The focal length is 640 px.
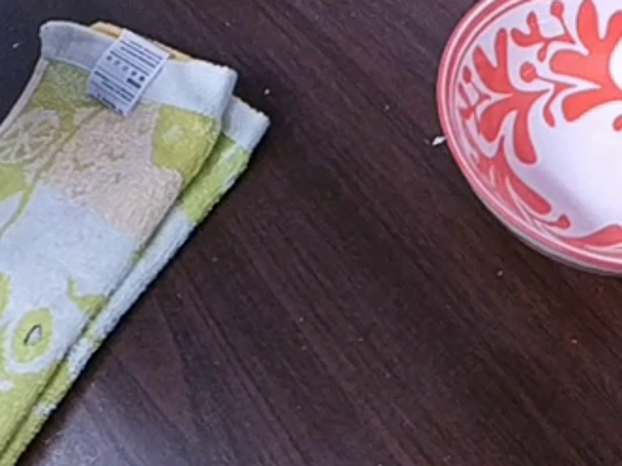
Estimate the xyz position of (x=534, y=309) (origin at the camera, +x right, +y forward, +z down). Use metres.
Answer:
(0.078, 0.211, 0.026)

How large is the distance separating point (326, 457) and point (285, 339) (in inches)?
1.78

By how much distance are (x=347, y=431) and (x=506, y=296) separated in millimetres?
73

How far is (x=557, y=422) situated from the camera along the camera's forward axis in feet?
0.64

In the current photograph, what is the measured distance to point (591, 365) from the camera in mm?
199

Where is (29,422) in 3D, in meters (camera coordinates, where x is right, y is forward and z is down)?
(-0.116, 0.232, 0.072)

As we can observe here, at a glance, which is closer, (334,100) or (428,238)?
(428,238)

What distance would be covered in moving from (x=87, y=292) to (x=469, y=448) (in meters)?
0.16

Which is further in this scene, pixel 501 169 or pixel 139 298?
pixel 139 298

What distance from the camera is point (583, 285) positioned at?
211mm

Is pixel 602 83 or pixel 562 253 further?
pixel 602 83

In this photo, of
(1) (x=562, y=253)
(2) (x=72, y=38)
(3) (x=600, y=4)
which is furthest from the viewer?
(2) (x=72, y=38)

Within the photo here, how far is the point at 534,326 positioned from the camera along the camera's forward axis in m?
0.21

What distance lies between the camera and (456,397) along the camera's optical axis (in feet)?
0.67

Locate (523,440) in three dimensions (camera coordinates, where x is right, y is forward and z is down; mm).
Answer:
(70, 194, 69)

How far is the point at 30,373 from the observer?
23.4cm

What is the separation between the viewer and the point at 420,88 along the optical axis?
260 millimetres

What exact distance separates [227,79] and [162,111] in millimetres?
32

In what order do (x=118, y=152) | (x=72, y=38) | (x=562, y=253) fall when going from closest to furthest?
(x=562, y=253)
(x=118, y=152)
(x=72, y=38)

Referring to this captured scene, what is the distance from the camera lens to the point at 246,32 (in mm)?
295

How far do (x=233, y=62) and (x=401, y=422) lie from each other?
0.18m

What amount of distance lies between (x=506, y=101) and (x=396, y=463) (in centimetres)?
13.3

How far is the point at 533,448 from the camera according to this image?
0.631 feet
